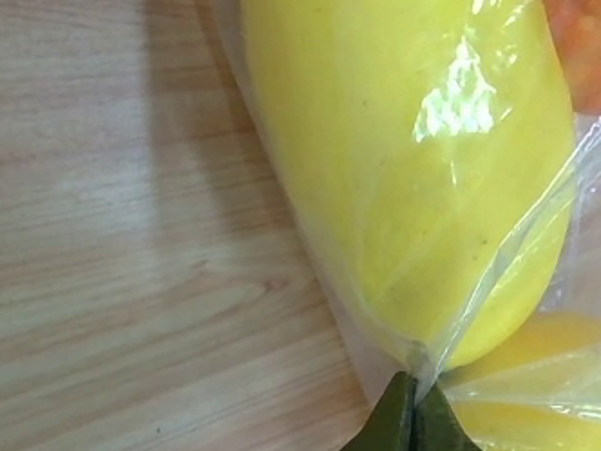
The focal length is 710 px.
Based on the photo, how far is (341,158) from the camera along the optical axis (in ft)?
0.446

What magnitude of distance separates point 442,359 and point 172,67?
0.268ft

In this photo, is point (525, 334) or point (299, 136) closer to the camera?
point (299, 136)

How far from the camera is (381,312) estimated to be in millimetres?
143

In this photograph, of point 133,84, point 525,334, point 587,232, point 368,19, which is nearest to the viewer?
point 368,19

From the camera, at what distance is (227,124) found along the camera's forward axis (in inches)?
6.31

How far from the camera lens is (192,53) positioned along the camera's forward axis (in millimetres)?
154

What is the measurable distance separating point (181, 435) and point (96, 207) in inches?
2.21

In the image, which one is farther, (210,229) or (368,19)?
(210,229)

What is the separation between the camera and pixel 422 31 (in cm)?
12.9

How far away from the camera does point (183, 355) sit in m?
0.164

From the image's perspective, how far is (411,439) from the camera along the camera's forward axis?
103mm

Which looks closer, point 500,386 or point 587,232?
point 500,386

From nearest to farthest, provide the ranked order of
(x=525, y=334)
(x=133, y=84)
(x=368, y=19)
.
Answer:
(x=368, y=19)
(x=133, y=84)
(x=525, y=334)

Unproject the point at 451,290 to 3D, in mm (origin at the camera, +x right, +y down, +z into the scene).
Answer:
(30, 13, 140)

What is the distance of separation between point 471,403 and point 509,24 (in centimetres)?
8.3

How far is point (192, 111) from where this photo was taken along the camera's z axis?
0.156 m

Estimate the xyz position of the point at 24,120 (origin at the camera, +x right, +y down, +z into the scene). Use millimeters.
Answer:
(-50, -19, 141)

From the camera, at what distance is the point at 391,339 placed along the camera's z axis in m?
0.145

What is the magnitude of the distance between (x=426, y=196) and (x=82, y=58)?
2.75 inches

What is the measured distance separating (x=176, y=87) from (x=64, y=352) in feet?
0.192

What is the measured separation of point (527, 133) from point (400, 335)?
4.9cm

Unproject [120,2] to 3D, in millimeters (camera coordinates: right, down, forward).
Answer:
(-33, -42, 146)
